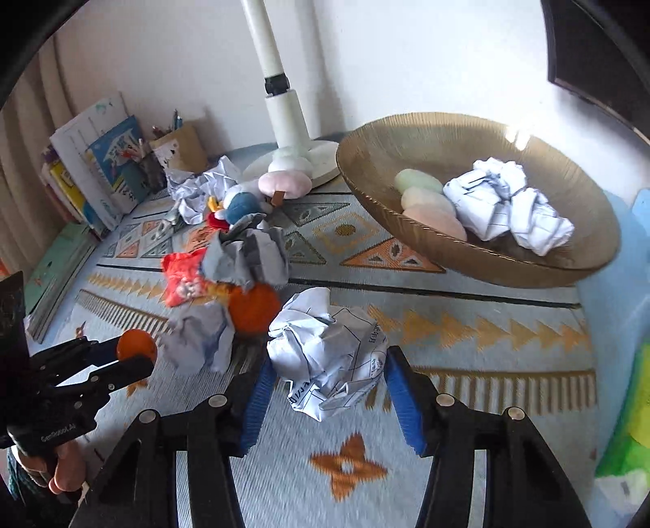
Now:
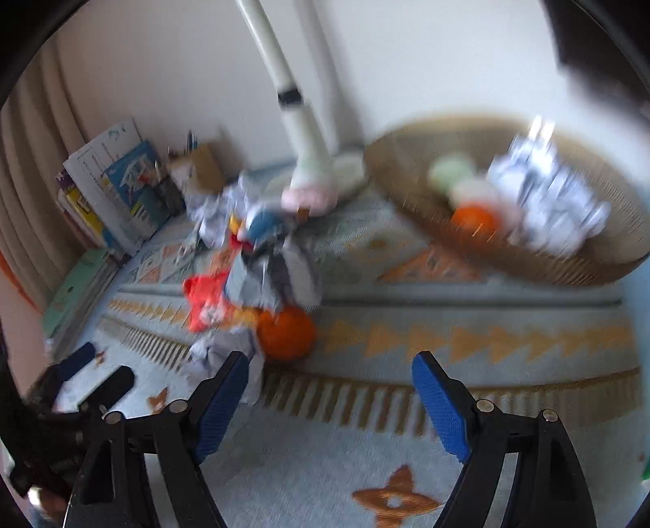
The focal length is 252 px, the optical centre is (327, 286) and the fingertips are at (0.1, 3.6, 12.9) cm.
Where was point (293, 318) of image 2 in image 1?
[261, 295]
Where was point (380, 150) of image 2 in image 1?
[354, 144]
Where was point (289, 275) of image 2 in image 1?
[260, 256]
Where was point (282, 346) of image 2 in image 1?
[251, 320]
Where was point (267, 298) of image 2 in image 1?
[239, 276]
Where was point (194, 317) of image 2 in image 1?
[171, 291]
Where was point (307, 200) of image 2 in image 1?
[283, 184]
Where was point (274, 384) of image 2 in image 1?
[242, 355]
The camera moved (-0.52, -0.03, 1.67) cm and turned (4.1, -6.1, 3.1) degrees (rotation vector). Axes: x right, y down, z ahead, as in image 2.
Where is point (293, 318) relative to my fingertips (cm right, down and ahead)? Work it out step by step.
Same point in image 1: (261, 295)
Lens distortion: small
With the camera's turn undone = (261, 295) rotated by (-4.1, 6.1, -3.1) degrees = (290, 316)
Disparity in x = 290 − 293 = -3 px, too small to triangulate
Estimated depth ≈ 15.5 cm
Right of the camera = (x − centre x) × depth ÷ focal length = (293 − 327) × 15.5 ÷ 252 = -2.1 cm
Down from the camera = (y − centre y) × depth ÷ focal length = (318 − 286) × 15.5 ÷ 252 = 2.0 cm
Offset = (right, down, depth) − fingertips = (-2.1, 2.0, 15.5) − (0.1, 3.6, 12.9) = (-2.2, -1.6, 2.6) cm
If I closed now, would that point be between the fingertips? no
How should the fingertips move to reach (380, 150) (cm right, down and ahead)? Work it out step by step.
Same point in image 1: (354, 144)
Lens distortion: too large to triangulate
Estimated depth ≈ 21.1 cm
Right of the camera ≈ 5.1 cm
Down from the camera ≈ -13.1 cm
Offset = (right, down, depth) − fingertips = (5.1, -13.1, 21.1) − (0.1, 3.6, 12.9) = (5.0, -16.7, 8.2) cm
If I closed now, would that point be between the fingertips? no
